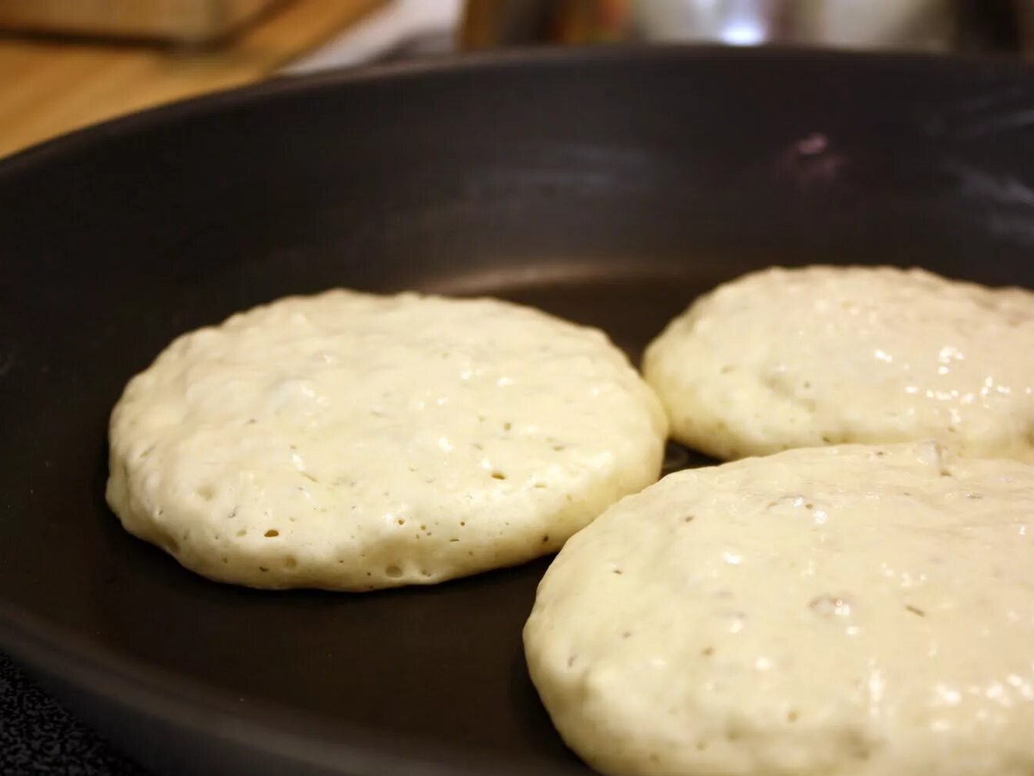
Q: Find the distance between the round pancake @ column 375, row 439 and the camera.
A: ~35.6 centimetres
